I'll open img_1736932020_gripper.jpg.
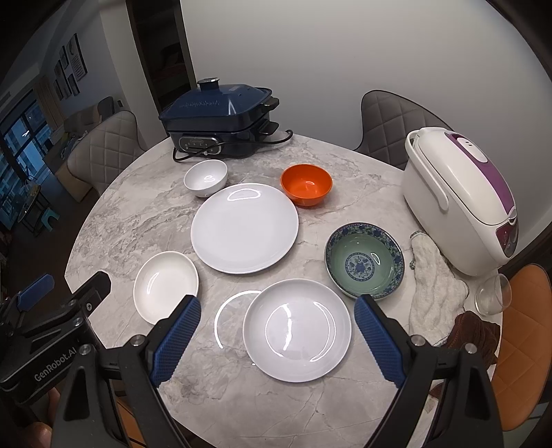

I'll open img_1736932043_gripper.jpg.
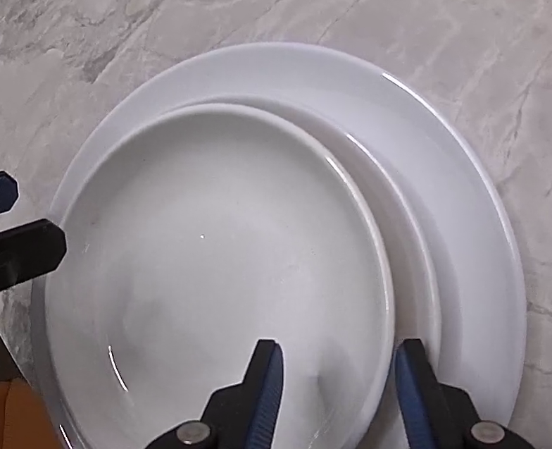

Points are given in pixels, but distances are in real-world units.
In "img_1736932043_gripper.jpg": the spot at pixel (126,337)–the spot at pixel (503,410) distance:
15.2 cm.
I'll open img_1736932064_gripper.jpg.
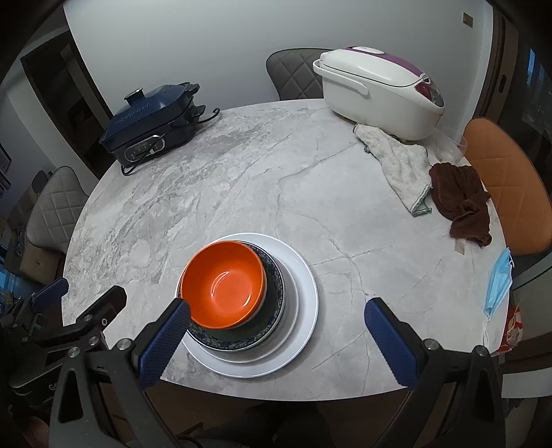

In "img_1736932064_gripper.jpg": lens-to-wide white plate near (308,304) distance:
27.7 cm.
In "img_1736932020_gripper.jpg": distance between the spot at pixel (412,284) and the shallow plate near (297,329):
24.3 cm.
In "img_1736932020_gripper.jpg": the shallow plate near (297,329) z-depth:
32.9 cm.
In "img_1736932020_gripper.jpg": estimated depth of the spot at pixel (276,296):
36.1 cm.
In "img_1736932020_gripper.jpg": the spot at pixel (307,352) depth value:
30.7 cm.
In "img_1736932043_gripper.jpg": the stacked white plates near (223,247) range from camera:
16.6 cm.
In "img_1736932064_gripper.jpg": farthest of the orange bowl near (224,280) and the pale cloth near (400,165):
The pale cloth.
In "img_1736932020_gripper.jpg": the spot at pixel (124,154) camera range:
87.6 cm.
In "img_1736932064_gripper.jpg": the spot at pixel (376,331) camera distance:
9.5 cm.
